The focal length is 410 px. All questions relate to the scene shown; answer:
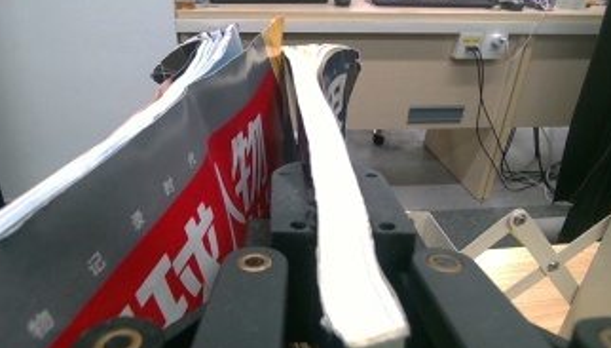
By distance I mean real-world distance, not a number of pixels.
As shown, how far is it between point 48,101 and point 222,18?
0.659m

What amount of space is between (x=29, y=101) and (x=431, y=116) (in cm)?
144.6

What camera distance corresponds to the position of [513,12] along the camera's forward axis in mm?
1508

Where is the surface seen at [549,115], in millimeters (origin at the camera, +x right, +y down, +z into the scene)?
(965, -234, 1685)

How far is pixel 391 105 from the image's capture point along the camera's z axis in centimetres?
156.7

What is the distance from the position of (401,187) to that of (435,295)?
6.274 ft

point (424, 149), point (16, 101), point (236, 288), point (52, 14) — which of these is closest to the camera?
point (236, 288)

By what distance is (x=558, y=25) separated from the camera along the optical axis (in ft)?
4.932

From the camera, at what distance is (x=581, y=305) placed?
322 mm

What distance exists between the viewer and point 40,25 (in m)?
1.221

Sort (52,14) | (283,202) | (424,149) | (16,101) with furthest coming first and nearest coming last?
(424,149) → (16,101) → (52,14) → (283,202)

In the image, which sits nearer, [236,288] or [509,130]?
[236,288]

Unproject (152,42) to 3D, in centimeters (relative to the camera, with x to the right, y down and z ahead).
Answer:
(-49.1, -42.0, 129.1)

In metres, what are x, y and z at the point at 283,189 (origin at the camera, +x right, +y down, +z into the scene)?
(-0.005, 0.004, 0.097)

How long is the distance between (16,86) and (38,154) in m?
0.256

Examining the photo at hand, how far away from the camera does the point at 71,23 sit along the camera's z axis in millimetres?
1231

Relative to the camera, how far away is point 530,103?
1648 mm

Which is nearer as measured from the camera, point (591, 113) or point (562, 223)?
point (591, 113)

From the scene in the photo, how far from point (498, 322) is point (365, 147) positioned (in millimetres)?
2247

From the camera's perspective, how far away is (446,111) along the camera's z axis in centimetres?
161.3

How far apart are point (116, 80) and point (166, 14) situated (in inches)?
11.05

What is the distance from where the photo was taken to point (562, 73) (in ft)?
5.239

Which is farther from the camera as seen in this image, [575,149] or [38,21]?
[575,149]
